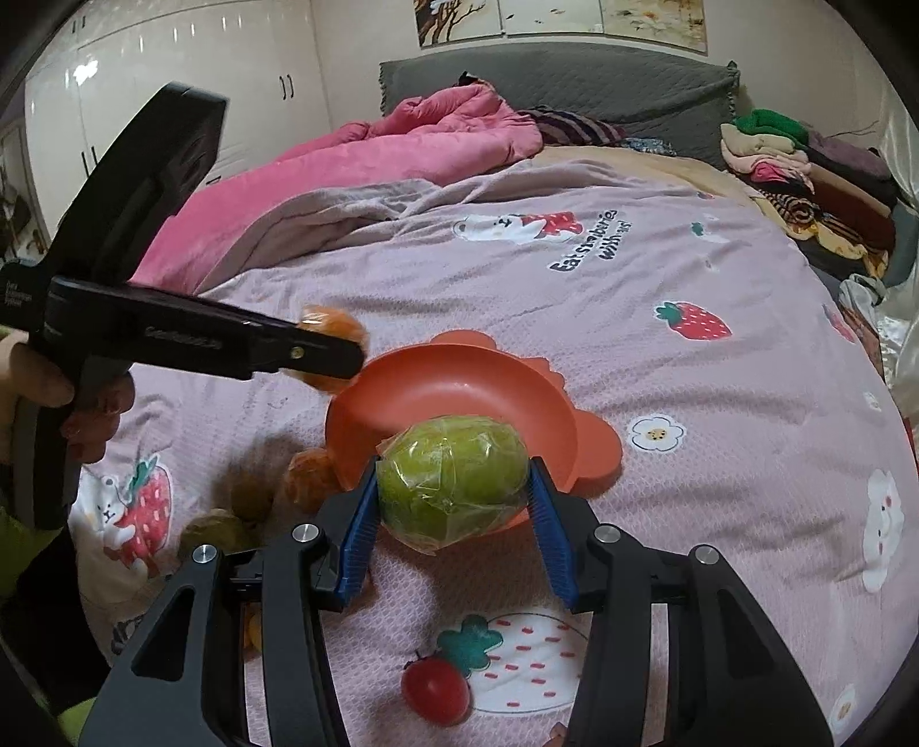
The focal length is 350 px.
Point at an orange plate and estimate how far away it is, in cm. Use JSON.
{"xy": [454, 374], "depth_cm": 23.9}
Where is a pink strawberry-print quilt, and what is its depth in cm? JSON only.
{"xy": [684, 322], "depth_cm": 25.4}
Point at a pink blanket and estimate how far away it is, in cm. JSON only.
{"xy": [451, 135], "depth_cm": 67.9}
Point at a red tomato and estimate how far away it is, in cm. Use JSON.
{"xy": [435, 675], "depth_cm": 10.5}
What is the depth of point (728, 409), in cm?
17.8
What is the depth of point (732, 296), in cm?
27.9
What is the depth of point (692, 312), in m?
0.26
